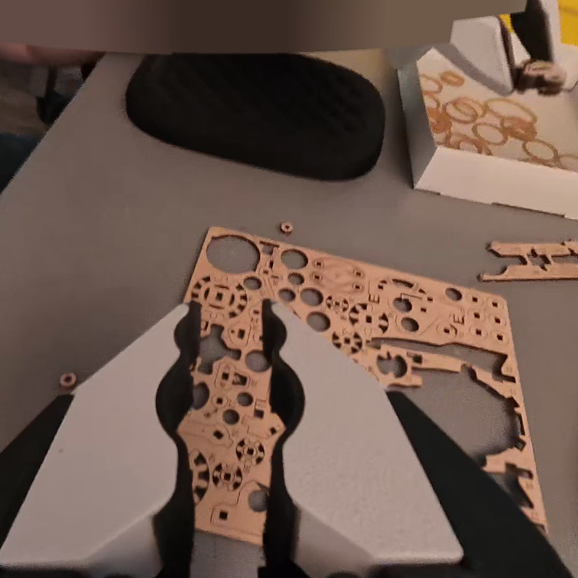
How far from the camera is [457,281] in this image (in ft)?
0.938

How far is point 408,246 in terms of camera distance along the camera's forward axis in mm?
296

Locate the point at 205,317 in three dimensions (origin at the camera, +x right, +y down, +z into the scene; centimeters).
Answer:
(-4.5, 1.7, 22.4)

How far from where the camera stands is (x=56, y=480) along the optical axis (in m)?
0.067

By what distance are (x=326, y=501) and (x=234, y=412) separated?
13.4 cm

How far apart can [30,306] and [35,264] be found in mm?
27

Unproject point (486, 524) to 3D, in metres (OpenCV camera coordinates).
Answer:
(0.030, 0.037, 0.068)

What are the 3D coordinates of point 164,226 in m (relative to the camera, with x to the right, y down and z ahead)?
(-0.077, -0.035, 0.262)

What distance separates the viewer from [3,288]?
0.692 ft

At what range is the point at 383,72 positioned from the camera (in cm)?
43.1

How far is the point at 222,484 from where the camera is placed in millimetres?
174

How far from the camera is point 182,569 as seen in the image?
0.152 meters

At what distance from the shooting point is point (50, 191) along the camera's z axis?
0.259m

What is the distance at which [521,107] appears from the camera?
0.435 metres

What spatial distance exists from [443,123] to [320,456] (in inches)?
14.52
